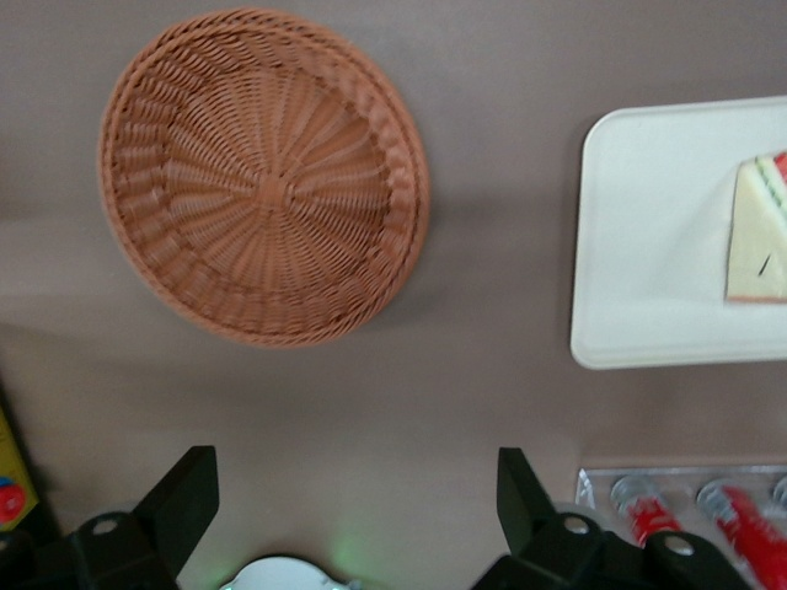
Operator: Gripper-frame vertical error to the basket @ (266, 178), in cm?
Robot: 12 cm up
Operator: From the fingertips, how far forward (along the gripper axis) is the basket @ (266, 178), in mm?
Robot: 316 mm
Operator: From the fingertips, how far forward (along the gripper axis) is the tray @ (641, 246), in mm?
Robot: 330 mm
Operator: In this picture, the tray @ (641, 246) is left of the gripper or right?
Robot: right
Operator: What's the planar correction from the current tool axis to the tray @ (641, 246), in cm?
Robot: 26 cm right; 5 cm up
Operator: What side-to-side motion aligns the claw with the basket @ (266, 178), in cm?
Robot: 11 cm left
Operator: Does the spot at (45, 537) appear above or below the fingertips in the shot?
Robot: below
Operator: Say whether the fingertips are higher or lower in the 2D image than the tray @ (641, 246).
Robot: lower
